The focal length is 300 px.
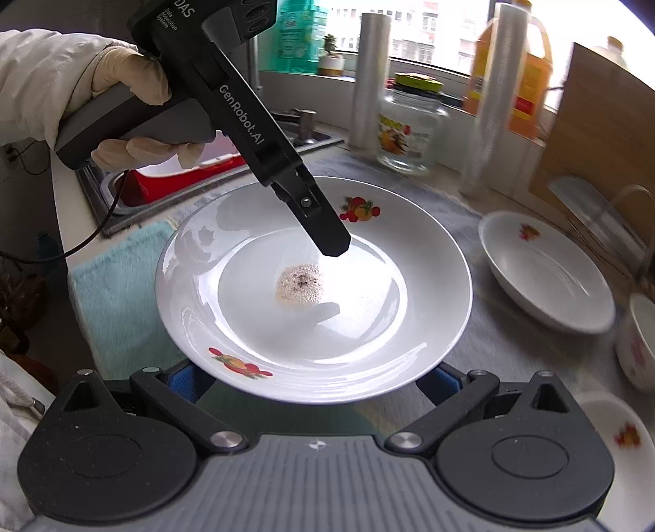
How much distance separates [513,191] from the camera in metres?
0.416

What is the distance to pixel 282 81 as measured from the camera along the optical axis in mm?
631

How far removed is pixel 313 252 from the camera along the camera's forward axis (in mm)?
195

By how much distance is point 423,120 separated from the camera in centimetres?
37.6

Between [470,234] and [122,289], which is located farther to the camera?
[470,234]

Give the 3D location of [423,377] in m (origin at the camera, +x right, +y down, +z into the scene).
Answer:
(0.044, 0.041, 0.116)

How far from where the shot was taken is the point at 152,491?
0.117ft

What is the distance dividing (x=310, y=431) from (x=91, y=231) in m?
0.349

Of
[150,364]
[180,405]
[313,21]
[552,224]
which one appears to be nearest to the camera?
[180,405]

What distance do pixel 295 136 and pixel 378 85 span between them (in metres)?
0.189

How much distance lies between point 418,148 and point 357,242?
0.950ft

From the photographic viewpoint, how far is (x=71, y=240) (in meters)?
0.291

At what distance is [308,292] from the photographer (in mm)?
172

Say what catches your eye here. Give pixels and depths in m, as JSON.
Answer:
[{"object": "blue towel", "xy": [123, 287], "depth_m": 0.235}, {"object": "sink", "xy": [117, 222], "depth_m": 0.300}]

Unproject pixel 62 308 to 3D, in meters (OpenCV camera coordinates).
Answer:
(-1.217, 0.138, 1.072)

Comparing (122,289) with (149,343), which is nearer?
(149,343)

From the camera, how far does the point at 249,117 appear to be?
4.37 inches

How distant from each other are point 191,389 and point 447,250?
151mm
